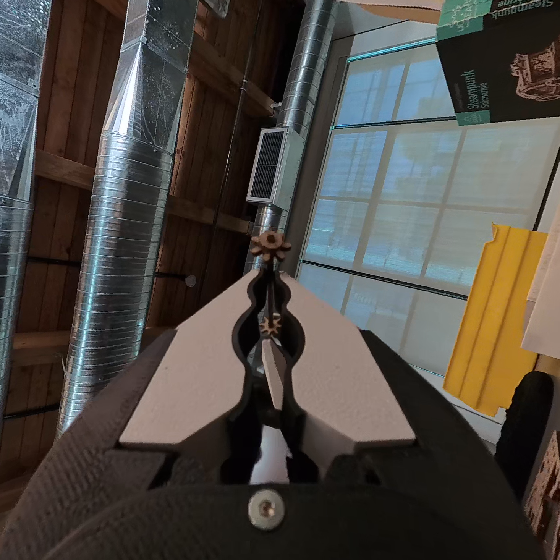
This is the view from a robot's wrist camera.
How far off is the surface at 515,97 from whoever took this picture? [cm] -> I'd say 38.2 cm.
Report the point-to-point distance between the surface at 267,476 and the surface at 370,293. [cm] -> 305.6 cm or so.
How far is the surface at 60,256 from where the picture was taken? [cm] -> That's 231.4 cm.
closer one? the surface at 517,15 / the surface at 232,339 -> The closer one is the surface at 232,339.
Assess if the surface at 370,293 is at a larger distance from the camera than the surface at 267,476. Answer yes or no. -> Yes
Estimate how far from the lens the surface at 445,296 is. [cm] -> 278.9 cm or so.
